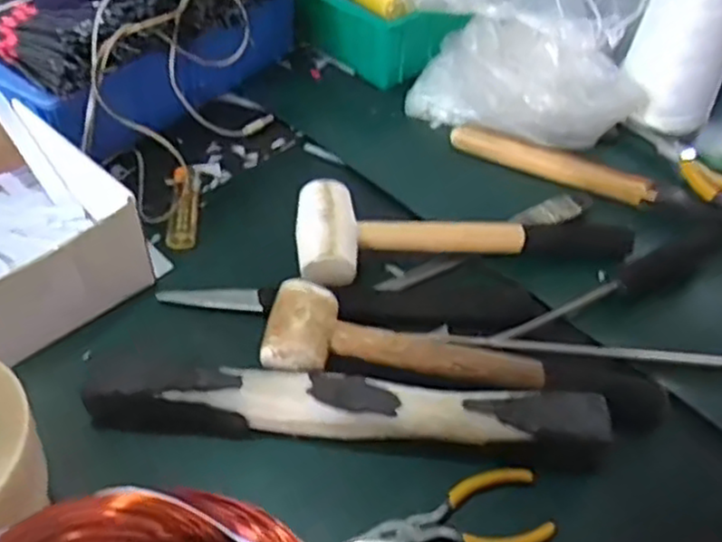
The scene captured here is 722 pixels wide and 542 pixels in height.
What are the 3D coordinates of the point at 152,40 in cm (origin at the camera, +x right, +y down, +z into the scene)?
(-16.8, -18.6, 58.1)

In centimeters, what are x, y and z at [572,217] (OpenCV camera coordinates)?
(17.3, -4.3, 58.8)

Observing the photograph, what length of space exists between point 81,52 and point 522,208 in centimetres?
37.7

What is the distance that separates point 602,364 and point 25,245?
0.41m

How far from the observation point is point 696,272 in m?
0.55

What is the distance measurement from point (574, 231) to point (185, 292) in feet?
1.02

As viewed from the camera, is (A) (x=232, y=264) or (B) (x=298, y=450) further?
(A) (x=232, y=264)

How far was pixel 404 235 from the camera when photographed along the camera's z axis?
546mm

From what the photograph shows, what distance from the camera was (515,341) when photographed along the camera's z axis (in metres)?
0.49

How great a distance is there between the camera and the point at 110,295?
1.601ft

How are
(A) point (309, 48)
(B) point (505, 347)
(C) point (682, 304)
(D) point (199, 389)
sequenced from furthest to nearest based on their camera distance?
(A) point (309, 48), (C) point (682, 304), (B) point (505, 347), (D) point (199, 389)

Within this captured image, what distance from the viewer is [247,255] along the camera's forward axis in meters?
0.55

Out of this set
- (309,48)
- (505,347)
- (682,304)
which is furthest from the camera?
(309,48)

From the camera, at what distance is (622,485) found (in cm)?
44.1

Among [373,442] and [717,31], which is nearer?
[373,442]

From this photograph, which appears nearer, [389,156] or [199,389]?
[199,389]

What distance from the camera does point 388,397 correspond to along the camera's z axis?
43.9 cm

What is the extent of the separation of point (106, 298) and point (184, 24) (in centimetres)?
24.6

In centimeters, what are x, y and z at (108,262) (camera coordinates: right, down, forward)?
(-17.0, -0.6, 48.4)

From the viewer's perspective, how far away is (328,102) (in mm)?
711

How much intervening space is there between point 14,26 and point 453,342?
1.441 feet

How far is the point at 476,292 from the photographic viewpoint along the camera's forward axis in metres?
0.54

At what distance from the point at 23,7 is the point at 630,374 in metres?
0.56
